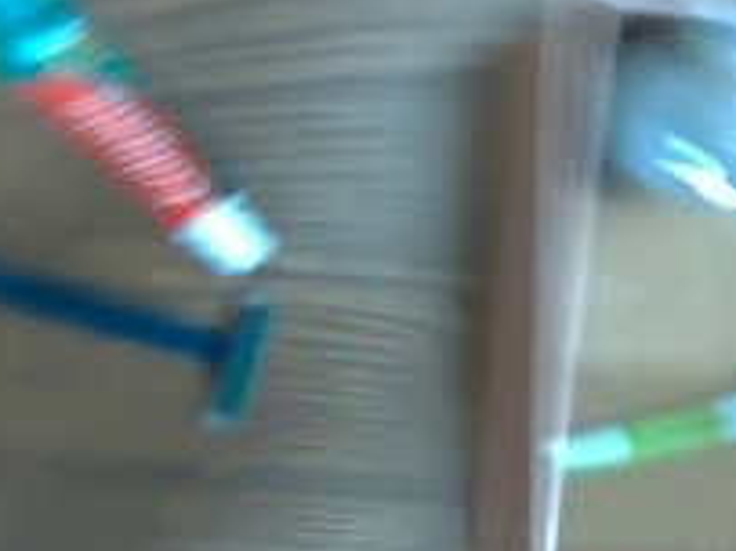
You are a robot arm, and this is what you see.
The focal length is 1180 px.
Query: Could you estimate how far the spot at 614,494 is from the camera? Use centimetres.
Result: around 42 centimetres
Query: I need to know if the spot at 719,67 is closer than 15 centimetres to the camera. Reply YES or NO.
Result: NO
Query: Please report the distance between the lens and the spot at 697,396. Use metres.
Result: around 0.42 metres
